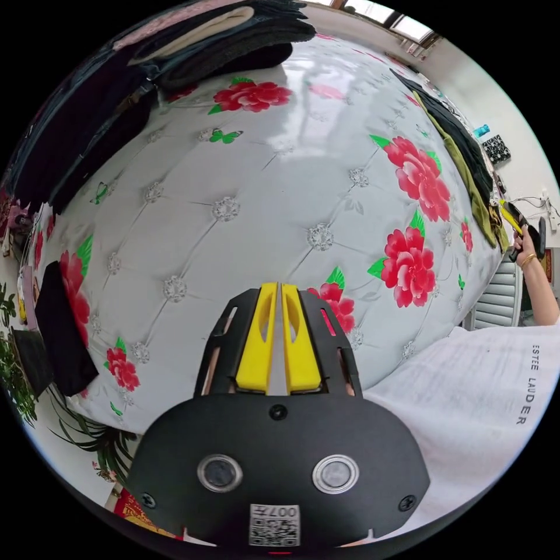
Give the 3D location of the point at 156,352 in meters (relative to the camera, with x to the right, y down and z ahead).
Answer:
(-0.157, 0.085, 0.160)

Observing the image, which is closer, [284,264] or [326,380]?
[326,380]

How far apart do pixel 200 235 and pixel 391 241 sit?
23.7 cm

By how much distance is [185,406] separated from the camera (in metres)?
0.044

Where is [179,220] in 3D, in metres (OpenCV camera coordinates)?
(-0.117, -0.073, 0.160)

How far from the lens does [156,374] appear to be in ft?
0.525

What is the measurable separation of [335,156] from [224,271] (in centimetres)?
20.8

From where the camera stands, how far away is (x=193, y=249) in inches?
6.44

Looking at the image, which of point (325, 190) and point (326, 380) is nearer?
point (326, 380)

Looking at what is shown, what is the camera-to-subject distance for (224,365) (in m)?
0.065

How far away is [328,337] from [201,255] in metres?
0.151

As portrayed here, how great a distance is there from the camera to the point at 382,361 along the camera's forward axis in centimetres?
18.6

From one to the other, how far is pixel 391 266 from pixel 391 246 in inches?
1.06

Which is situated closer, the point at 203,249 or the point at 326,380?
the point at 326,380

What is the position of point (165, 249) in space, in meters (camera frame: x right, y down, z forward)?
(-0.133, -0.039, 0.159)

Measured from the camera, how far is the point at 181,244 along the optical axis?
16.2cm

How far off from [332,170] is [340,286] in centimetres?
14.9

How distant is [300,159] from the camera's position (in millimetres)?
173

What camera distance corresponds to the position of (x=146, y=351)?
0.159 meters

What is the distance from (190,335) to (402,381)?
30.2cm

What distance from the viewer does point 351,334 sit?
0.182 metres
